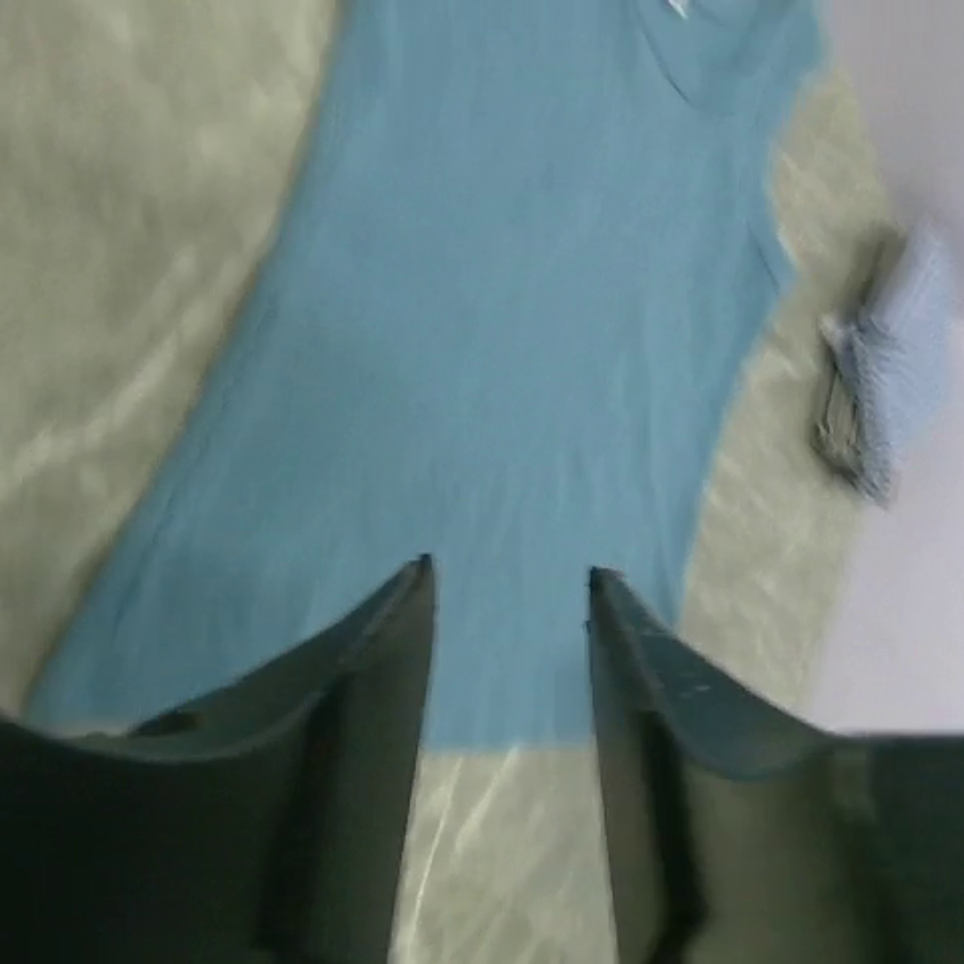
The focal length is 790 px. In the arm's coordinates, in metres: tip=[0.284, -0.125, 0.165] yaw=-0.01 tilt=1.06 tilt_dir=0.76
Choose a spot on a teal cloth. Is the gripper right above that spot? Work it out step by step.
Teal cloth: at (507, 312)
Going straight down, the gripper lands at: (136, 472)
Gap right in the image ≈ 0.168 m
Gap up in the image ≈ 0.049 m
Image right, in the arm's axes = (cos(yaw), sin(yaw)) = (cos(-0.01), sin(-0.01)) = (1.000, -0.010)
Image up, in the arm's axes = (-sin(yaw), cos(yaw)) = (0.010, 1.000)
Move = gap right × image right + gap up × image up = 0.168 × (1.000, -0.010) + 0.049 × (0.010, 1.000) = (0.168, 0.047) m
Goal = tip + move = (0.284, -0.125) + (0.168, 0.047) = (0.452, -0.078) m
Distance to move = √(0.168² + 0.047²) = 0.174 m
Lined up (within 0.02 m)? 0.174 ≥ 0.02, so no
